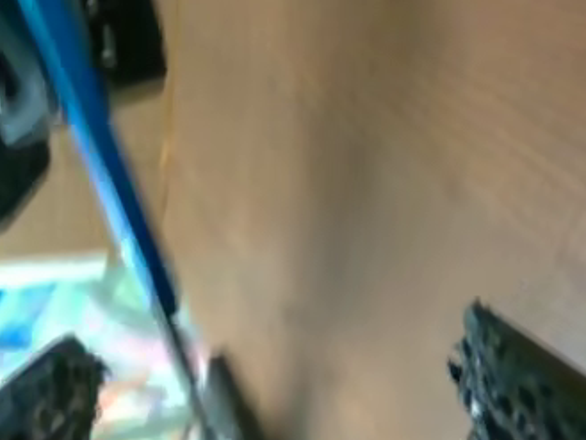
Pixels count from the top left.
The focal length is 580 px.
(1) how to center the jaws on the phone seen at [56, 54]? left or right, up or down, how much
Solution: 50 mm left, 35 mm up.
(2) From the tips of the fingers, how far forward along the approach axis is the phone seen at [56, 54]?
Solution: 69 mm.
